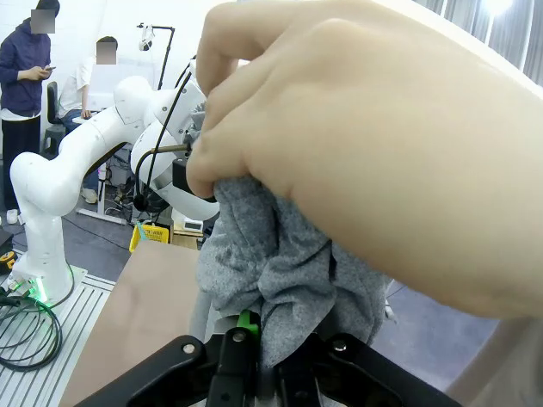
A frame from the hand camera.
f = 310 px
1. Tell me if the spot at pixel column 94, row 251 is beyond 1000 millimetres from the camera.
yes
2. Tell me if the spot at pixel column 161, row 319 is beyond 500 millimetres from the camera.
yes
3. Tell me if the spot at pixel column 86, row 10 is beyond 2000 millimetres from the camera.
yes
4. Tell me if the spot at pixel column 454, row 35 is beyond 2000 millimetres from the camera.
yes
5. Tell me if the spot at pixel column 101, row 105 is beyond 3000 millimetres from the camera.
no
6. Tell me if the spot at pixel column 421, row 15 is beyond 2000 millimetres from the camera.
yes
